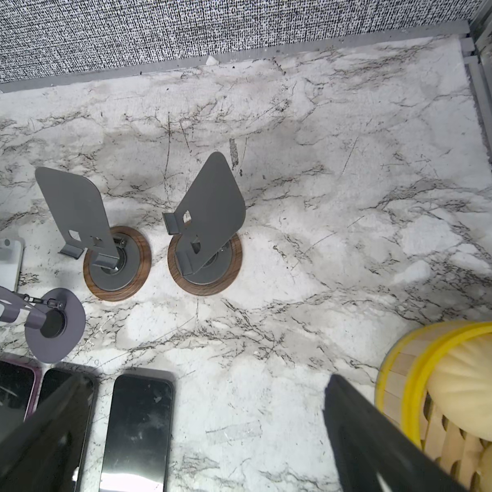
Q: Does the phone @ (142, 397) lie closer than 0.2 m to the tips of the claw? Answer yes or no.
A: no
